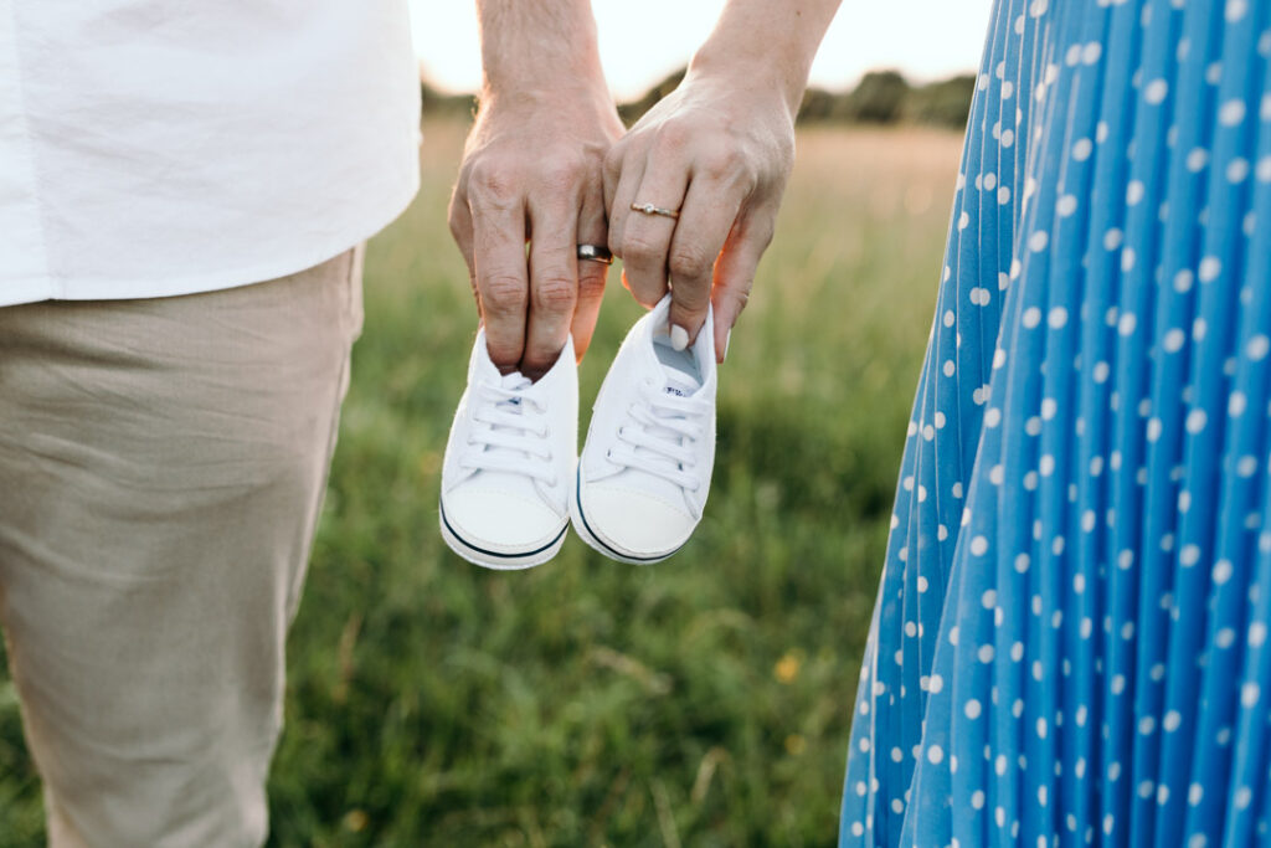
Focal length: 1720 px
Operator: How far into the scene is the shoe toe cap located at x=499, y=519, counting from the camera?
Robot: The depth at the shoe toe cap located at x=499, y=519 is 0.754 m.
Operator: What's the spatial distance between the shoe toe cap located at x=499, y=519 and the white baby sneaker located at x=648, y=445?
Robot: The segment joining the shoe toe cap located at x=499, y=519 and the white baby sneaker located at x=648, y=445 has a length of 0.074 m.
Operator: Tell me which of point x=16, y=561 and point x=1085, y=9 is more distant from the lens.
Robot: Measured from the camera, the farther of point x=16, y=561 and point x=1085, y=9 is point x=16, y=561.
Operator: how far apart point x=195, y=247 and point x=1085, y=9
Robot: The direct distance between point x=195, y=247 and point x=1085, y=9 works out to 0.370 m.
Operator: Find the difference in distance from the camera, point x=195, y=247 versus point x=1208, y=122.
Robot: From the camera, point x=195, y=247 is more distant than point x=1208, y=122 by 0.146 m.
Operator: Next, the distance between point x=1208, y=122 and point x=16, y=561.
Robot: Measured point to point, point x=1208, y=122 and point x=16, y=561 are 0.528 m apart.
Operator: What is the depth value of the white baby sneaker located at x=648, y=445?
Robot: In this image, the depth of the white baby sneaker located at x=648, y=445 is roughly 0.764 m.
